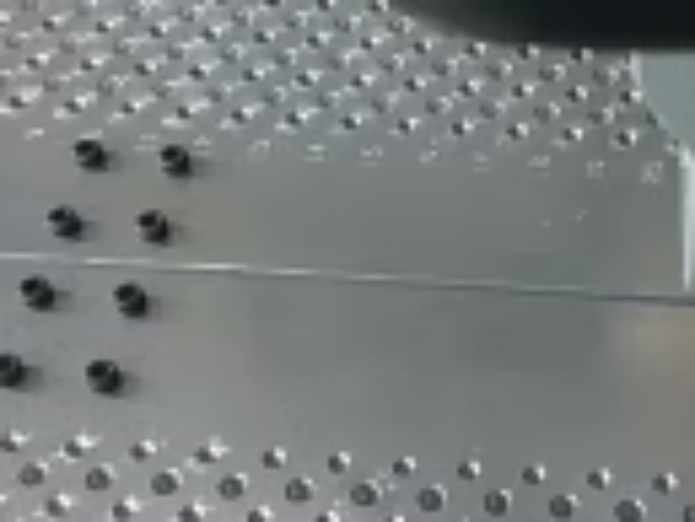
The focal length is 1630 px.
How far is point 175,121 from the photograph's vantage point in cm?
60.6

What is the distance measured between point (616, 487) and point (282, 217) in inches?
6.09

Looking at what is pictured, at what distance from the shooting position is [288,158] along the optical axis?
1.932ft

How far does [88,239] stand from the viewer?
577 mm

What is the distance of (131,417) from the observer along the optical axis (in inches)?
20.91

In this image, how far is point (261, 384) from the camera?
20.94 inches

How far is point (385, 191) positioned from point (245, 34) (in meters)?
0.097

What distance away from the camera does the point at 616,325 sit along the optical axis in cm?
53.0

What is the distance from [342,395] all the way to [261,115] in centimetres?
12.6

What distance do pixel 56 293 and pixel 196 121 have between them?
0.083 metres

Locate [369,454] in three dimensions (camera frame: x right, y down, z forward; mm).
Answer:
(7, 59, 511)

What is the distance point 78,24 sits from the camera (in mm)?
642

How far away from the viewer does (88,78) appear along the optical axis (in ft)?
2.048

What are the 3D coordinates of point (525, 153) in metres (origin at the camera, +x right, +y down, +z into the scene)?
(0.062, -0.038, 0.578)

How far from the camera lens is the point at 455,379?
525 millimetres

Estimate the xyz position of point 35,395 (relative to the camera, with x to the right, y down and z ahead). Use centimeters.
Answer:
(-9.5, 4.1, 54.0)

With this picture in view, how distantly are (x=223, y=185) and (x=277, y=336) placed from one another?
69 mm
